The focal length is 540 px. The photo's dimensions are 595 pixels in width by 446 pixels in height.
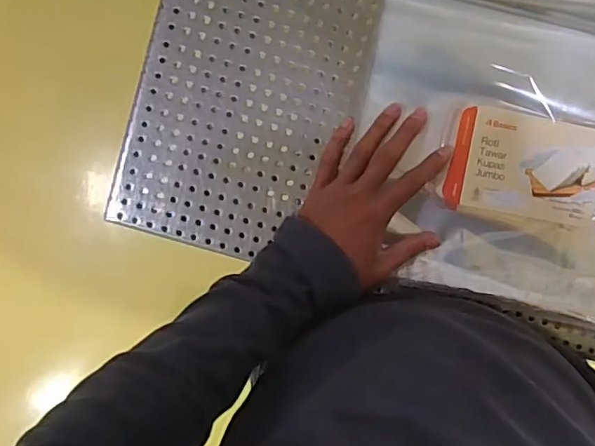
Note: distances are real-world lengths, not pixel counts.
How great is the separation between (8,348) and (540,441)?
8.906 feet

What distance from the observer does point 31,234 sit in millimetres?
2447

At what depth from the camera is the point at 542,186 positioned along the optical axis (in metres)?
0.430

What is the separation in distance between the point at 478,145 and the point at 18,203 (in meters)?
2.307

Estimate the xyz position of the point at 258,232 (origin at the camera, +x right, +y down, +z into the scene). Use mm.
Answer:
(-29, 8, 500)

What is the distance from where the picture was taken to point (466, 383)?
0.306m

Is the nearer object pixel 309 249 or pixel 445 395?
pixel 445 395

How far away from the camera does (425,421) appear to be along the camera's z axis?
282 millimetres

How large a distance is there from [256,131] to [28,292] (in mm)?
2298

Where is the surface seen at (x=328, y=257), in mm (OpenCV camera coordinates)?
(28, 26, 423)

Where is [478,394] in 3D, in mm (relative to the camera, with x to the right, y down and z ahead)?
(105, 99, 298)

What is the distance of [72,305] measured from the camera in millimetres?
2628

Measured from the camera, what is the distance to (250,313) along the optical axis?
1.295 feet

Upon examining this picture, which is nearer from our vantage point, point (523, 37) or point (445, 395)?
point (445, 395)

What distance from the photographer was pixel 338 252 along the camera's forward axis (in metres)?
0.425

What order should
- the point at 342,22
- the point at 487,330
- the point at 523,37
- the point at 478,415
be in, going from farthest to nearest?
the point at 342,22, the point at 523,37, the point at 487,330, the point at 478,415

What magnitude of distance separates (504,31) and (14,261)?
2.405 meters

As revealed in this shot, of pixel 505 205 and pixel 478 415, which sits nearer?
pixel 478 415

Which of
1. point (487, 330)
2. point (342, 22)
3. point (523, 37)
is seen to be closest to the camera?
point (487, 330)

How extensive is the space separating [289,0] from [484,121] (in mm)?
196

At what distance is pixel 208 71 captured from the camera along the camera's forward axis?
0.483m

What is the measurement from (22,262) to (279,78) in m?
2.279

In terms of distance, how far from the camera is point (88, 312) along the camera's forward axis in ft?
8.714
